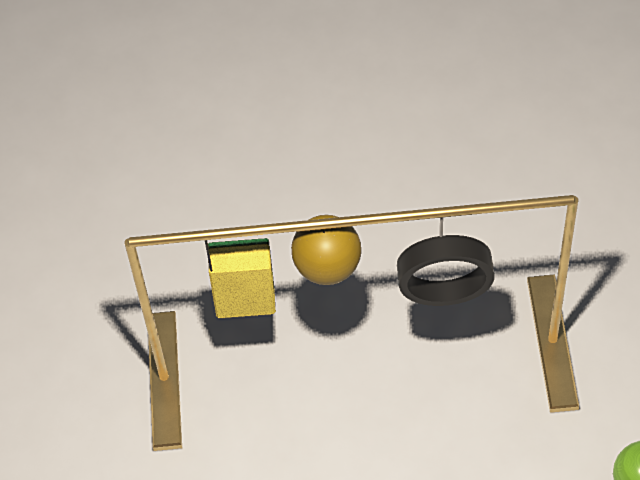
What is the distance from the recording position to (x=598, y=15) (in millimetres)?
2079

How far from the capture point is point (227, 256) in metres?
1.666

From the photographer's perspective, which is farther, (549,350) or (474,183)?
(474,183)

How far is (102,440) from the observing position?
1.809 metres

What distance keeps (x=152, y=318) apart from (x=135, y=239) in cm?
14.4

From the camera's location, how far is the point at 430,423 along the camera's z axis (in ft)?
5.918

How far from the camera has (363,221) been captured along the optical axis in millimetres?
1602

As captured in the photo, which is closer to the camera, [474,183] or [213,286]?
[213,286]

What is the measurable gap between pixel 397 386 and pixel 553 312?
18.3 cm

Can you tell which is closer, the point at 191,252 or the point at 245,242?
the point at 245,242

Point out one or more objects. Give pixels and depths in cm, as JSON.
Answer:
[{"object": "ball", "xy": [326, 253], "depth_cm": 161.5}]

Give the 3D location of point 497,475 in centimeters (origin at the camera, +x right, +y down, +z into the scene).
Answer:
(18.1, 24.0, 177.0)

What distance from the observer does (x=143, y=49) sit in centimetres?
208.1

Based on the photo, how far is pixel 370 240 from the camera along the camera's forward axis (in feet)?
6.316

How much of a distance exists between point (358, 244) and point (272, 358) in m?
0.264

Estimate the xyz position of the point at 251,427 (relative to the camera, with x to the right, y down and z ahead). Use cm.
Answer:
(-7.1, 19.5, 181.0)

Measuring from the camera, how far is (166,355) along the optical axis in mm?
1846

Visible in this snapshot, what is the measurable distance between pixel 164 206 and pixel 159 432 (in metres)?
0.287
